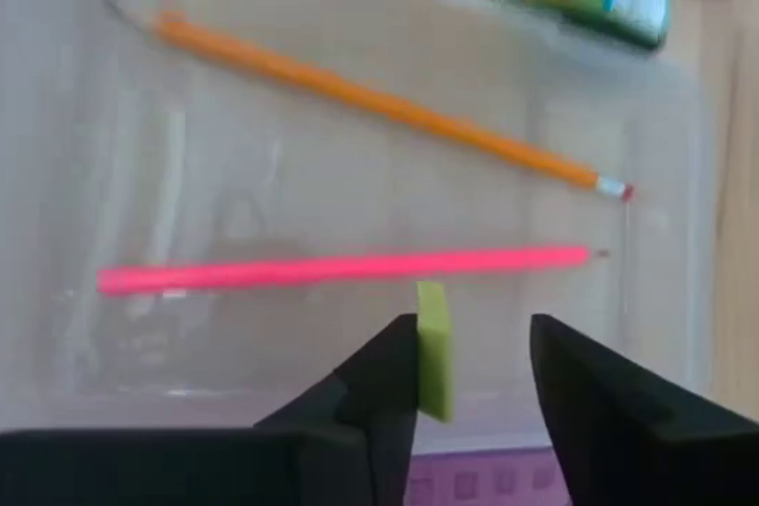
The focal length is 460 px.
wrist view, fingers at the orange pencil located at 391,104, up or down?
up
fingertips to the pink pencil located at 335,267, forward component along the tool axis only, in centimeters?
4.0 centimeters
In this wrist-cam shot, is the orange pencil located at 391,104 on the left or the right side of the fingers?
left
Would the hand remain short of the orange pencil located at 391,104 following a 3 centimeters forward move along its axis? Answer yes or no.
yes
Which side of the fingers is the pink pencil located at 335,267 on, and how far over, in centimeters?
left 4.3 centimeters
Teleop check: in the wrist view, should I jog up or down to line up with the pink pencil located at 335,267, and how far, in centimeters?
up 0.2 centimeters
